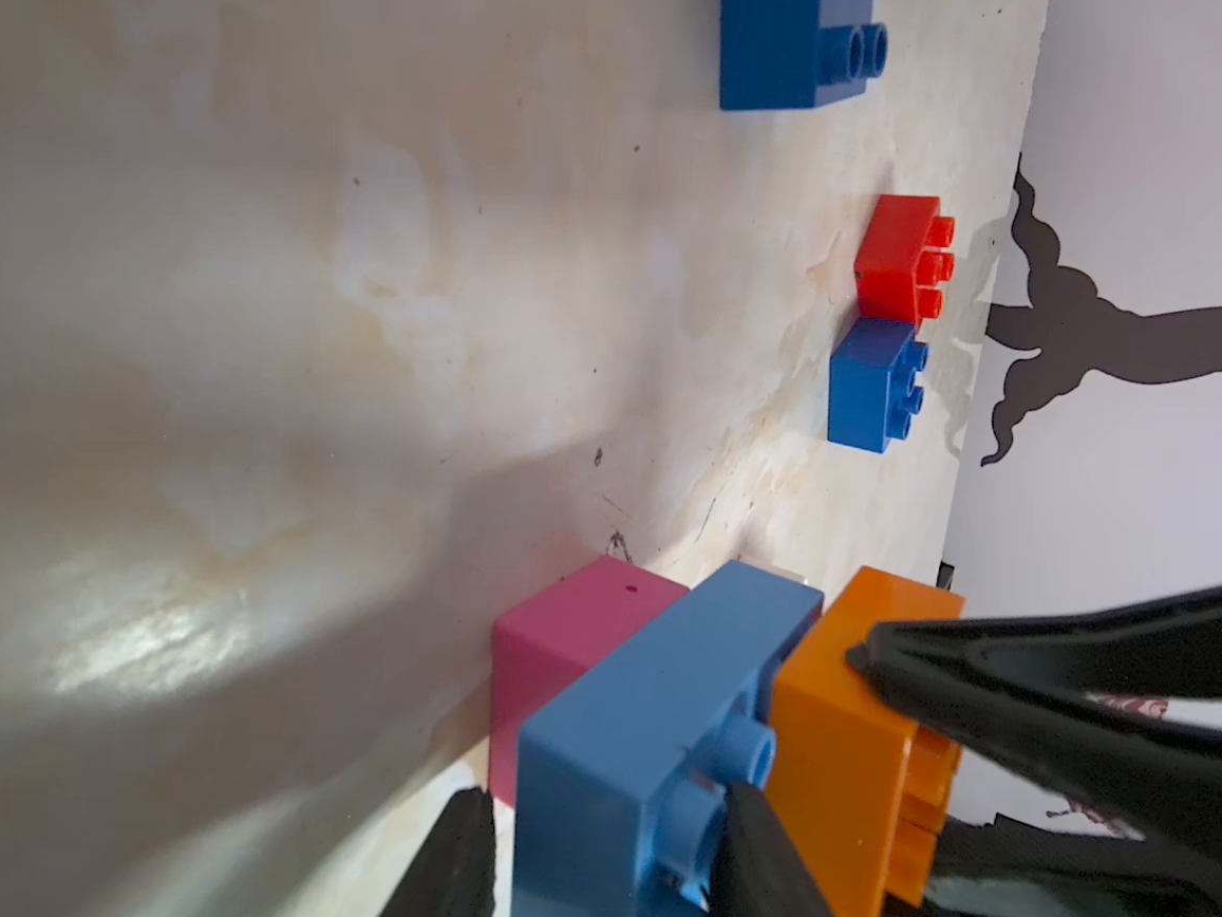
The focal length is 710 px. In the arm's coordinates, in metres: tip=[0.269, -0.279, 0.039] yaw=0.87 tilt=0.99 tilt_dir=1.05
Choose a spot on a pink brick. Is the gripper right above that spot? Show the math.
Pink brick: at (564, 642)
Where the gripper would land: (595, 832)
Error right in the picture ≈ 0.012 m (measured parallel to the ground, though from here the point appears left of the landing spot)
Error up in the picture ≈ 0.015 m
Picture right, in the arm's axes = (cos(yaw), sin(yaw)) = (cos(0.87), sin(0.87)) = (0.645, 0.764)
Picture up, in the arm's axes = (-sin(yaw), cos(yaw)) = (-0.764, 0.645)
Move = error right * picture right + error up * picture up = 0.012 * (0.645, 0.764) + 0.015 * (-0.764, 0.645) = (-0.004, 0.019) m
New position = tip + move = (0.269, -0.279) + (-0.004, 0.019) = (0.265, -0.260) m
Length of the move = sqrt((-0.004)^2 + 0.019^2) = 0.019 m
Lined up (within 0.02 m)? 0.019 < 0.02, so yes
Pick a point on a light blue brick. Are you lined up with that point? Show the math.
Light blue brick: at (627, 785)
Where the gripper would land: (595, 832)
Error right in the picture ≈ -0.007 m (measured parallel to the ground, though from here the point appears right of the landing spot)
Error up in the picture ≈ 0.018 m
Picture right, in the arm's axes = (cos(yaw), sin(yaw)) = (cos(0.87), sin(0.87)) = (0.645, 0.764)
Picture up, in the arm's axes = (-sin(yaw), cos(yaw)) = (-0.764, 0.645)
Move = error right * picture right + error up * picture up = -0.007 * (0.645, 0.764) + 0.018 * (-0.764, 0.645) = (-0.018, 0.006) m
New position = tip + move = (0.269, -0.279) + (-0.018, 0.006) = (0.251, -0.273) m
Length of the move = sqrt((-0.018)^2 + 0.006^2) = 0.019 m
Lined up (within 0.02 m)? 0.019 < 0.02, so yes
